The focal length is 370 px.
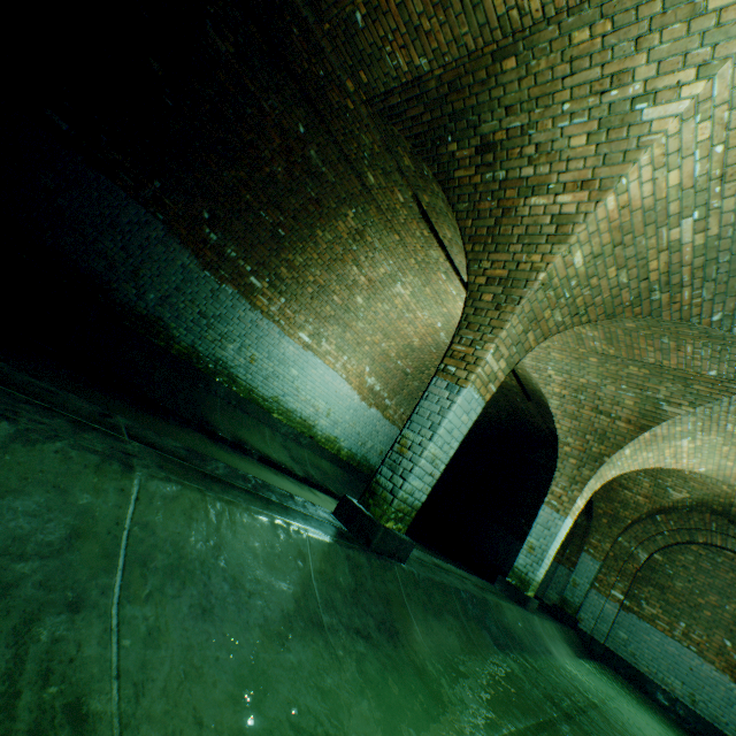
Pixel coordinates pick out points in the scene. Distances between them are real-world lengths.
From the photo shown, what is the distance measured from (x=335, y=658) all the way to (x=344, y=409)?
750 centimetres

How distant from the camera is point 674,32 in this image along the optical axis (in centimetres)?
258

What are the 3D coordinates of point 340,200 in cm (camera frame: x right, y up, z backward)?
(-48, 300, -660)

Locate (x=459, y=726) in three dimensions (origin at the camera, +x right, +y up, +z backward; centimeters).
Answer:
(56, -221, -227)

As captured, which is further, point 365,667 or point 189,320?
point 189,320

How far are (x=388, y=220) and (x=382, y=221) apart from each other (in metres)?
0.13

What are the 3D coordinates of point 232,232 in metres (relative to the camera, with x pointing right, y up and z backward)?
(-2.43, 2.43, -6.62)

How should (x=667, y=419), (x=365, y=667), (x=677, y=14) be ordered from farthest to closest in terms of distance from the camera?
(x=667, y=419) > (x=677, y=14) > (x=365, y=667)

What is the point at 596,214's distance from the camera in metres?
3.36

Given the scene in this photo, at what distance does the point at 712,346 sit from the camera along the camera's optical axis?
487 cm

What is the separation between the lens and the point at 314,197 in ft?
21.7

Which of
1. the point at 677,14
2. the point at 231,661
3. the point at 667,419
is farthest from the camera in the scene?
the point at 667,419

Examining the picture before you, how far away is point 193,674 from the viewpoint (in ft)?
4.46

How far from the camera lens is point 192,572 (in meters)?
1.72

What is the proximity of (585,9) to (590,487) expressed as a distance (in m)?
7.25

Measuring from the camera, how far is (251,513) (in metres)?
2.29

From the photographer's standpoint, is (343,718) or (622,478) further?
(622,478)

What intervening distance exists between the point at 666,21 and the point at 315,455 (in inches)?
336

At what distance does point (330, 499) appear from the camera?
759 cm

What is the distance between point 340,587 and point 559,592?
10.5 metres

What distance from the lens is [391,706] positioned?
6.54 feet

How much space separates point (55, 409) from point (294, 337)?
20.4 feet

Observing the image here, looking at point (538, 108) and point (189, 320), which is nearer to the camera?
point (538, 108)
